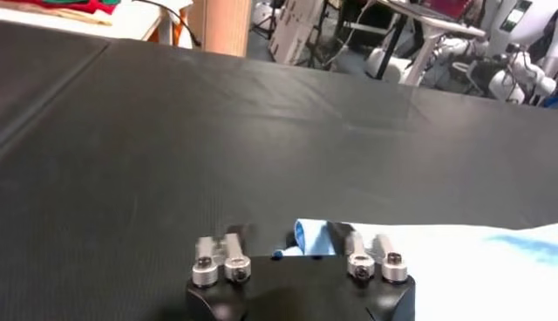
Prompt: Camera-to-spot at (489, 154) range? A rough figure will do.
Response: 43 cm

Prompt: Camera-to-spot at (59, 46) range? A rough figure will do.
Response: 41 cm

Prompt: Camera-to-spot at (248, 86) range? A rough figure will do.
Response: 43 cm

